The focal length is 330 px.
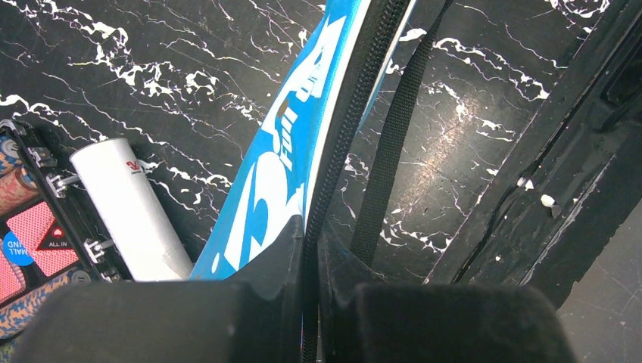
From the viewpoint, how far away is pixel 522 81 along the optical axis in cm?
38.3

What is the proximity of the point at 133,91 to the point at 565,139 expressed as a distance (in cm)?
54.1

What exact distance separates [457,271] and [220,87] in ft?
1.248

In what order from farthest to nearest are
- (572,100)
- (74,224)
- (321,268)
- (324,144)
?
(74,224) → (572,100) → (324,144) → (321,268)

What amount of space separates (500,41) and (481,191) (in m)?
0.178

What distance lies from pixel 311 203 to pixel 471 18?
38.2 cm

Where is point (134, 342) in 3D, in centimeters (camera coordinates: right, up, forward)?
(-1.6, -1.4, 2.9)

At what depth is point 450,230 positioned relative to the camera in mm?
405

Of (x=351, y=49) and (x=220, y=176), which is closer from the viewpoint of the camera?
(x=351, y=49)

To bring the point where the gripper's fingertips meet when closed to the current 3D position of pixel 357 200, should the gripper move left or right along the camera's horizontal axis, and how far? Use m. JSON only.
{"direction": "right", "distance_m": 0.056}

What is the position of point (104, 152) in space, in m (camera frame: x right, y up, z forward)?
(-0.242, 0.038, 0.375)

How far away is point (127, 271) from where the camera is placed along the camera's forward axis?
1.455 ft

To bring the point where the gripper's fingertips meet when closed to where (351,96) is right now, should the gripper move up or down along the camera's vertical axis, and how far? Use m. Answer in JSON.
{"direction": "up", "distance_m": 0.047}

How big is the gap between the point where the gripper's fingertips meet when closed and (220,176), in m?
0.302

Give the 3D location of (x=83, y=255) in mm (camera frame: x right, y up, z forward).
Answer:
(-292, -89, 411)

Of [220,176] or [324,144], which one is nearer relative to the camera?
[324,144]

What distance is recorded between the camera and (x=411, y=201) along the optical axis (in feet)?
1.334

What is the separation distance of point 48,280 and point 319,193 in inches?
19.52

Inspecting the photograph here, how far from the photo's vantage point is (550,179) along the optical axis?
0.392m

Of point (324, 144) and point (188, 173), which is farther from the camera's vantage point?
point (188, 173)

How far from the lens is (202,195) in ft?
1.410

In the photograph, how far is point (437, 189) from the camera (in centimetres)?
40.2

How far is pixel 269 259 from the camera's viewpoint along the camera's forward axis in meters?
0.092

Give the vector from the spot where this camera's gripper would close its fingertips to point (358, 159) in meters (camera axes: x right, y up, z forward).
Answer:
(0.056, 0.049, 0.259)

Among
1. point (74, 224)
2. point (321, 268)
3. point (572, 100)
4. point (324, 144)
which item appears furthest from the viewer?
point (74, 224)

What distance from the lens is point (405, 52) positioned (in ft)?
1.284

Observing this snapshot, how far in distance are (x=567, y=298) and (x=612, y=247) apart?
80 mm
